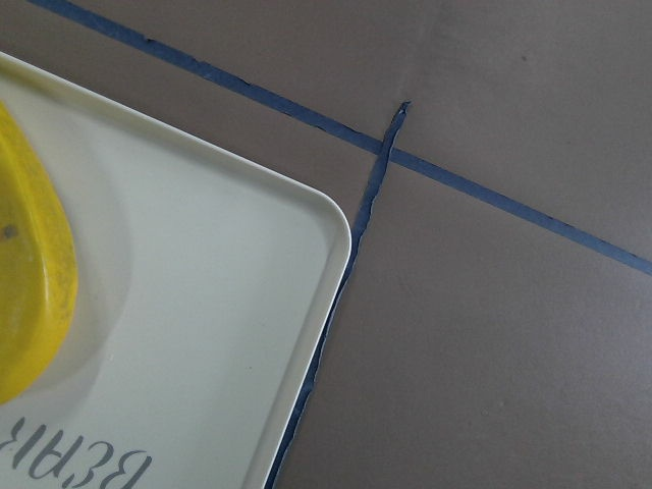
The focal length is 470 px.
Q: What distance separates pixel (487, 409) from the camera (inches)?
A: 13.2in
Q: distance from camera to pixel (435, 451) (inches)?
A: 12.8in
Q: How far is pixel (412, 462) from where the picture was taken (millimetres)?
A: 320mm
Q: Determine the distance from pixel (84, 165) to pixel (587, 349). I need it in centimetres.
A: 37.1cm
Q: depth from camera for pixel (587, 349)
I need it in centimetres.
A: 35.8cm
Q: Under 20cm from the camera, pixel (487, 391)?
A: no
